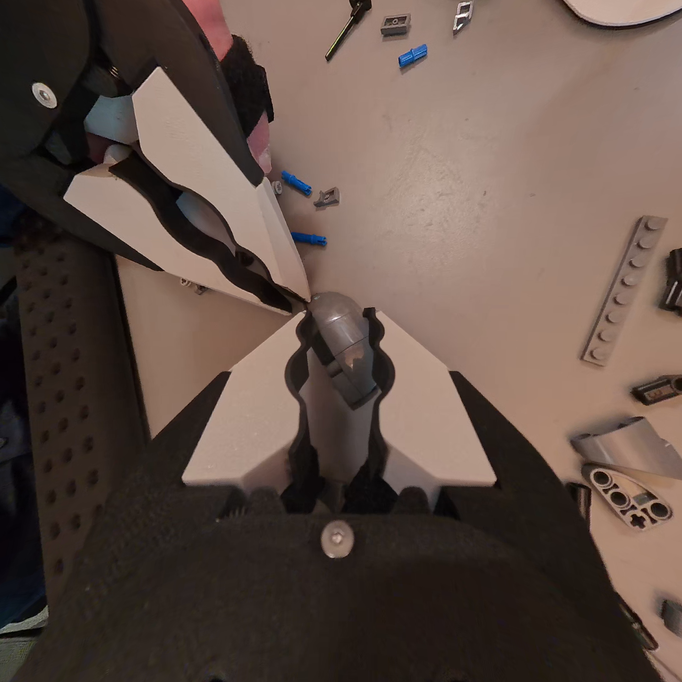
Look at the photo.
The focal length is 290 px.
Query: Estimate the distance between the camera and pixel (410,205). Measure in centimeters. Return JSON.
Result: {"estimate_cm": 15.7}
Query: Say the depth of pixel (54,208). Measure in centimeters. Return JSON.
Result: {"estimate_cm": 11.3}
Query: I want to know how far pixel (546,158) is from pixel (266,130). Measure in centimeters. Return JSON.
Result: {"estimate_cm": 13.4}
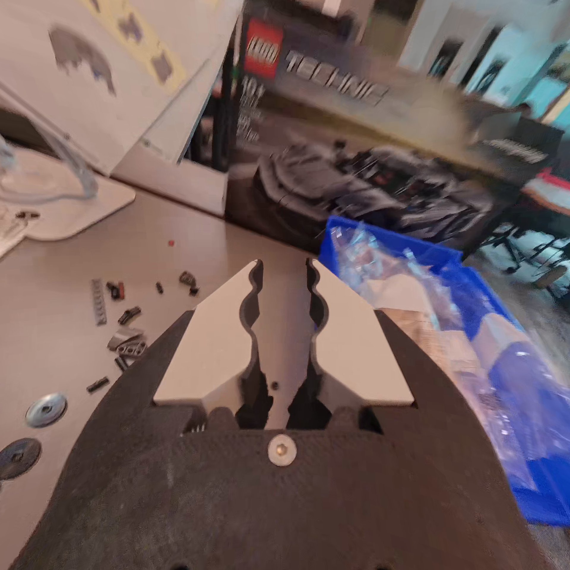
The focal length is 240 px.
Query: Estimate the distance between the camera and pixel (402,144). Measure in centimeters. Return JSON.
Result: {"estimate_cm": 29.8}
Query: Say the depth of pixel (116,293). Measure in centimeters. Return JSON.
Result: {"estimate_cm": 27.1}
Query: I want to know how far pixel (246,60) is from pixel (437,242). Measure in centimeters. Return JSON.
Result: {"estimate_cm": 35.3}
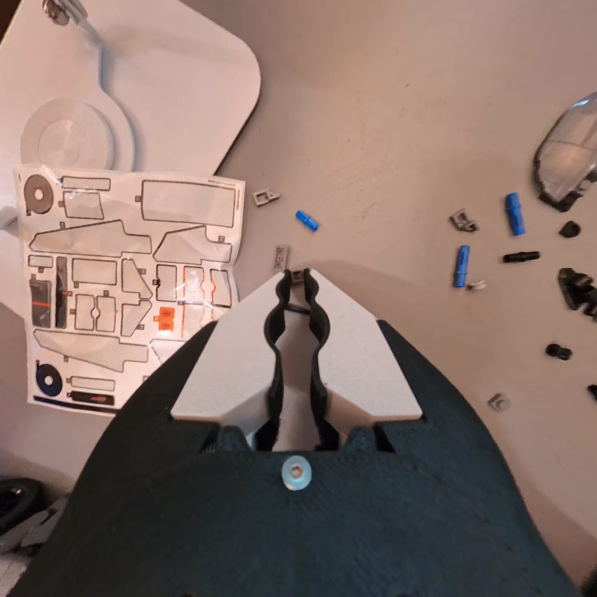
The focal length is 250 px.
Query: Estimate the distance between the camera and pixel (127,40). Measure in centimeters. Return JSON.
Result: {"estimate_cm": 15.8}
Query: Say the depth of pixel (301,126). Measure in centimeters. Return JSON.
Result: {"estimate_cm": 15.4}
Query: I want to know how far pixel (427,117) is from pixel (301,126). Measure in centimeters. Return JSON.
Result: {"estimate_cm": 7.4}
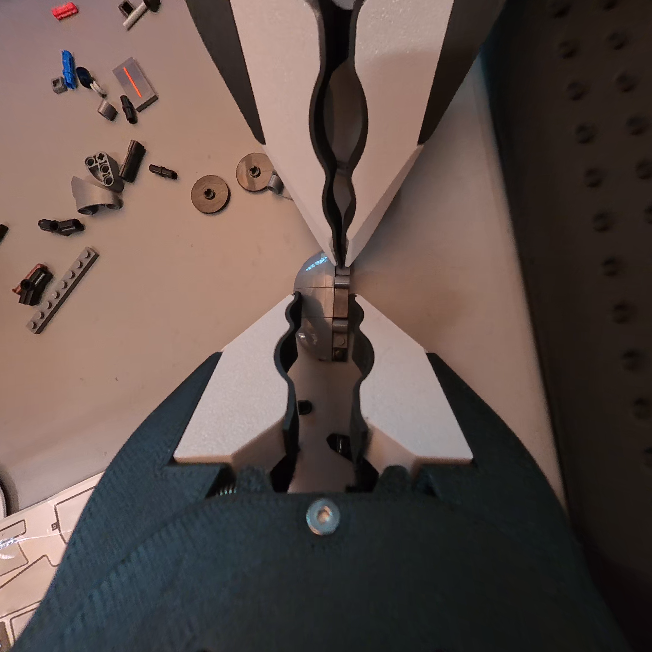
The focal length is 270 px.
Query: Estimate the distance between the camera and pixel (238,68). Measure in centimeters. Return JSON.
Result: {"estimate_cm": 8.8}
Query: Say the depth of pixel (330,494). Measure in centimeters. Return JSON.
Result: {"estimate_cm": 5.2}
Query: I want to know how far pixel (441,329) is from pixel (144,199). Measure in centimeters. Return JSON.
Result: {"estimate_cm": 20.0}
